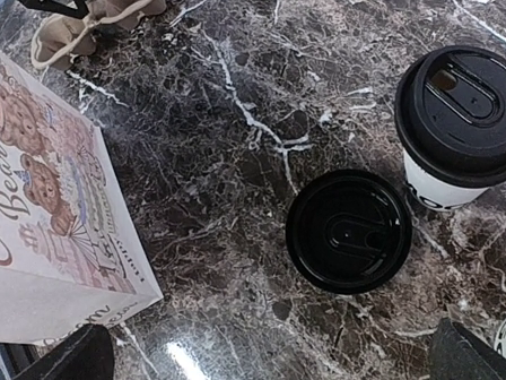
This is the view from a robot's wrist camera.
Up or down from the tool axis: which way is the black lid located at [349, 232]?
down
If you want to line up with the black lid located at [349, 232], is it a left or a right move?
right
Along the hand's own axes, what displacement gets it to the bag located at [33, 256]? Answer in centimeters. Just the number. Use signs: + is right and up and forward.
-13.3, -4.3, 7.9
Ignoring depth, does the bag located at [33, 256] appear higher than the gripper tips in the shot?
yes
